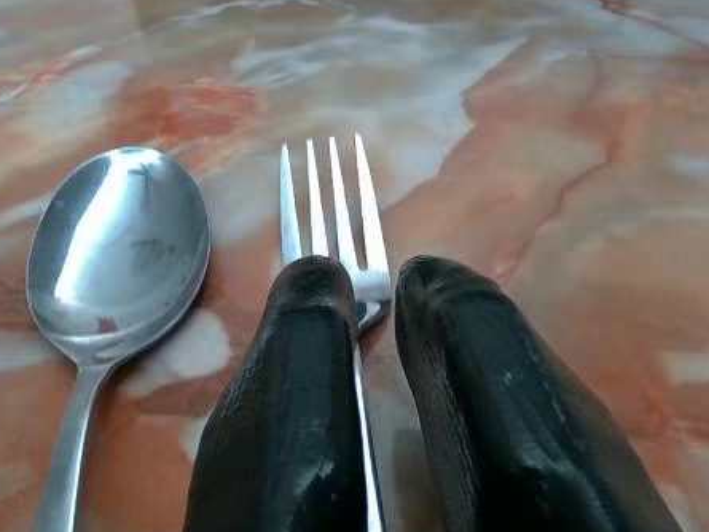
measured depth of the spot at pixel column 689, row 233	156 millimeters.
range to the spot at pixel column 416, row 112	204 millimeters.
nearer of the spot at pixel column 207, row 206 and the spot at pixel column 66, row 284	The spot at pixel column 66, row 284.
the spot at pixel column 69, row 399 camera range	124 millimeters.
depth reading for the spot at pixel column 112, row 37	271 millimeters.
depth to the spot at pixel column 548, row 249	153 millimeters.
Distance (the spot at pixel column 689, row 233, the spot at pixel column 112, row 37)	238 millimeters.
